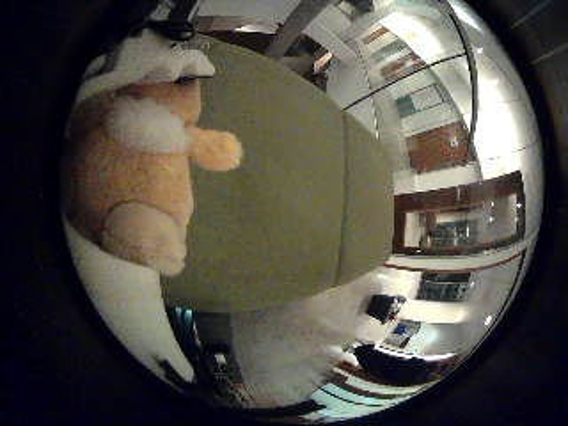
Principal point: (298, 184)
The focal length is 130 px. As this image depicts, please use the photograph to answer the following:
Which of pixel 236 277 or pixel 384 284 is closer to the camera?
pixel 236 277

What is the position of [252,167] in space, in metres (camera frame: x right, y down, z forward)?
(-0.103, -0.031, 0.276)

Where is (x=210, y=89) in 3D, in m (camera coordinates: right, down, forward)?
(-0.212, -0.217, 0.232)

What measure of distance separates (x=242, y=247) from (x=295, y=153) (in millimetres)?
257

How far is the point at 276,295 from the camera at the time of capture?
0.256 meters

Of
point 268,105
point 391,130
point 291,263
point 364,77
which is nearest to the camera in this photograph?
point 291,263

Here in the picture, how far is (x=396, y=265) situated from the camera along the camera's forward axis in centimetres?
115.2

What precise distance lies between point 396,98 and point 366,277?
3438mm

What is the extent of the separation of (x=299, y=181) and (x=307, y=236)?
14.6 centimetres

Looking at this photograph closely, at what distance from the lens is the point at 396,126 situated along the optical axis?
74.14 inches

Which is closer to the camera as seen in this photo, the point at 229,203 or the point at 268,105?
the point at 229,203

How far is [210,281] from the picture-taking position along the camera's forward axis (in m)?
0.186

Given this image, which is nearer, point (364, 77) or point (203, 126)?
point (203, 126)

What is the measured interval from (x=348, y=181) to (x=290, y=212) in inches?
10.38

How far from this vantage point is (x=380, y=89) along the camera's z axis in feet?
1.453

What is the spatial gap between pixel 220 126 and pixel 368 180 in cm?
58.3

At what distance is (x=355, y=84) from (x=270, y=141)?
155.71 inches

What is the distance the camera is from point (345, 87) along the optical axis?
3234 millimetres

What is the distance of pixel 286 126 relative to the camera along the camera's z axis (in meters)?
0.345

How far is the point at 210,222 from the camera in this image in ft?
0.693

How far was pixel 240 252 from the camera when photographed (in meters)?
0.233

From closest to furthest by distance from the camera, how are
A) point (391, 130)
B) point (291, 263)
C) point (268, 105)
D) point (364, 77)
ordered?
point (291, 263), point (268, 105), point (391, 130), point (364, 77)

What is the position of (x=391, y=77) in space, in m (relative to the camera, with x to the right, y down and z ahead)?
(2.135, -2.466, 2.177)
